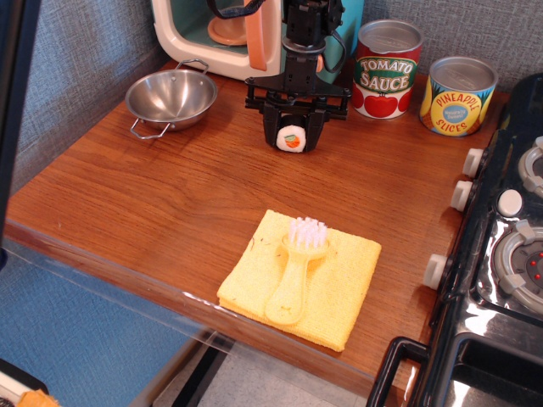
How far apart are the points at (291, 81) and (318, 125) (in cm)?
5.1
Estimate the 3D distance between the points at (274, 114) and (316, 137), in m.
0.048
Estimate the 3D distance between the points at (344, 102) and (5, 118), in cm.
36.5
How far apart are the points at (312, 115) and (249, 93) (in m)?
0.066
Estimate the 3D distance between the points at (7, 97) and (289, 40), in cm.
32.5
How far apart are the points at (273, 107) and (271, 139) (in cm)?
3.8
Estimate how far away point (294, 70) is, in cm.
47.2
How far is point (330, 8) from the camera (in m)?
0.430
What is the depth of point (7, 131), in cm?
17.4
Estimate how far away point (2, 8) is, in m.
0.158
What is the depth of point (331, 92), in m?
0.488
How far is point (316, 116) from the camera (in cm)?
49.5
